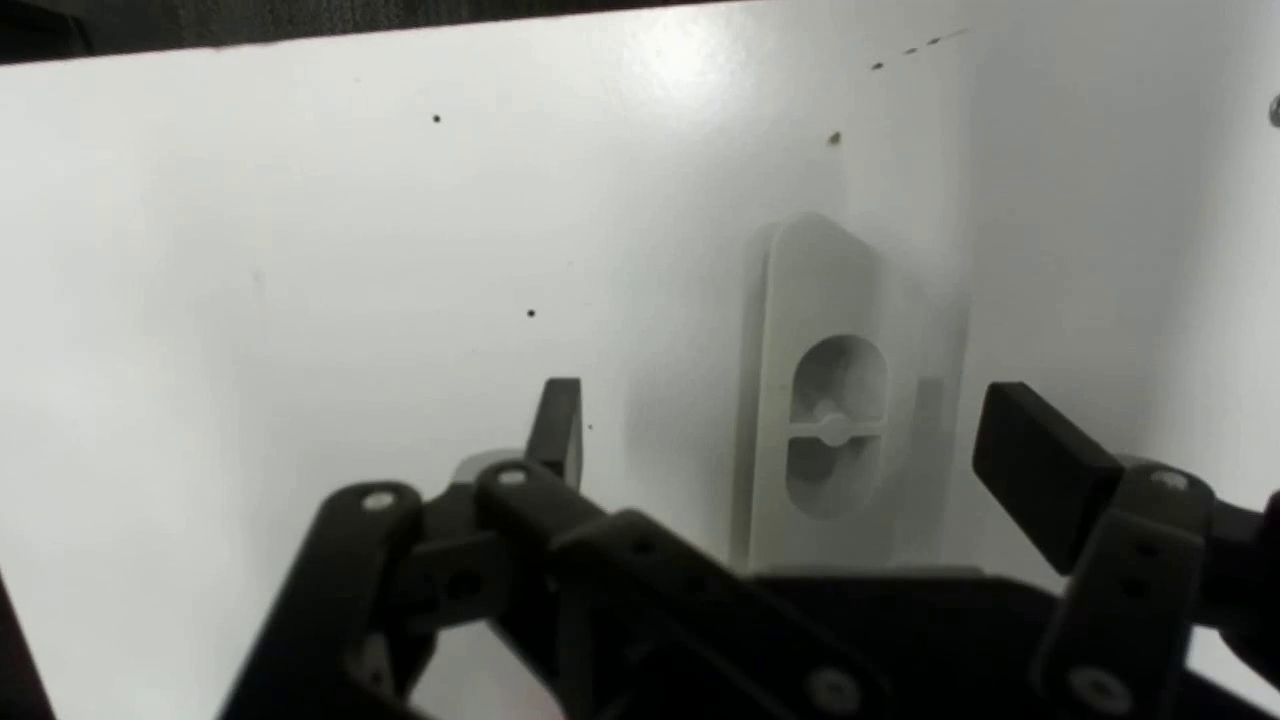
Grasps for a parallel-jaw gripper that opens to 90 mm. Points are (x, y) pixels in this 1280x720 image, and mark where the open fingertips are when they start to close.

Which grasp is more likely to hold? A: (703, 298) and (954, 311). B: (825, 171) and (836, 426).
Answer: A

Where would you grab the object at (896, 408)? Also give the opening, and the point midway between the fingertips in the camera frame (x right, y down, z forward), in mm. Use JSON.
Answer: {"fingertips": [[698, 383], [940, 382]], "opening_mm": 58, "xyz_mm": [42, 4, 170]}

